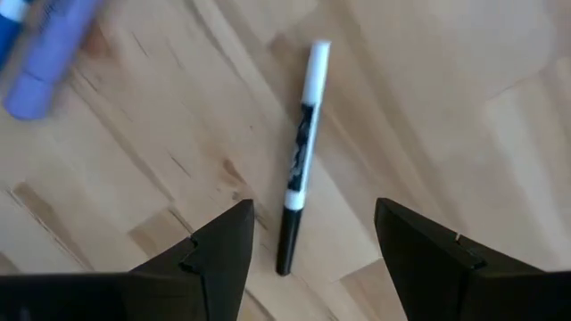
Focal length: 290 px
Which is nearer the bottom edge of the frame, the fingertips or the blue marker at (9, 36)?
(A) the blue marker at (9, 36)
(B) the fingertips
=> B
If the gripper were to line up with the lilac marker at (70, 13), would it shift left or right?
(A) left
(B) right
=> A
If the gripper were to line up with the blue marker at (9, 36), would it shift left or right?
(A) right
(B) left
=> B
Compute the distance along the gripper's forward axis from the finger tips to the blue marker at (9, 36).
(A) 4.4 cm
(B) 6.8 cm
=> B
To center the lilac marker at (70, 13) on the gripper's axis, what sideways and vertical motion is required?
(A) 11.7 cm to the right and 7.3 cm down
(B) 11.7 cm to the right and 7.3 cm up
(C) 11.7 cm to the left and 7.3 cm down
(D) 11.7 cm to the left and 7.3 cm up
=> D
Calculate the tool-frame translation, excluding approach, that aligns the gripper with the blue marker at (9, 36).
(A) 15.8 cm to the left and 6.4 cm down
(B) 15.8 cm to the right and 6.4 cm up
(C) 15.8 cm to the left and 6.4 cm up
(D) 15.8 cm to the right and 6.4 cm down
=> C
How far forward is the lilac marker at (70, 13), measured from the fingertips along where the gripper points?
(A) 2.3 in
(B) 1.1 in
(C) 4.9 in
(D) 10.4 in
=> A
